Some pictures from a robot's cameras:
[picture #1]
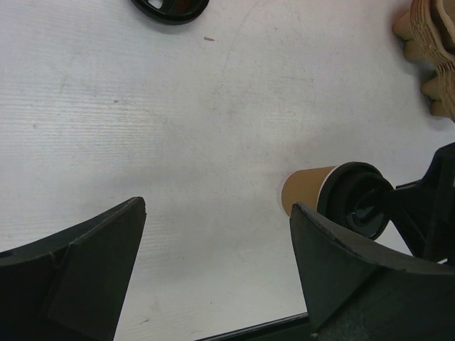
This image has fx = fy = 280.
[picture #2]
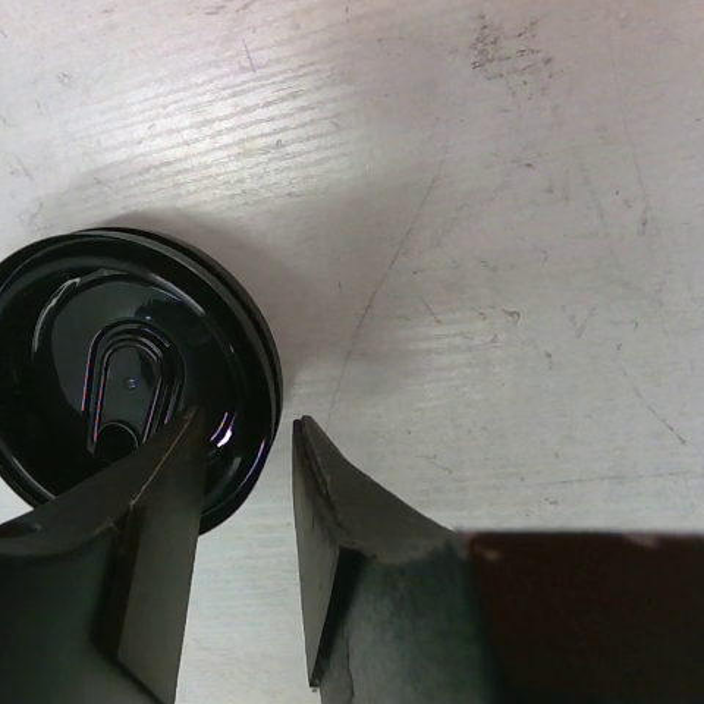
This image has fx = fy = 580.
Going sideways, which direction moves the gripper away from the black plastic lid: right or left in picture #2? Right
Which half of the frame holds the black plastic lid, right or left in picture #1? Right
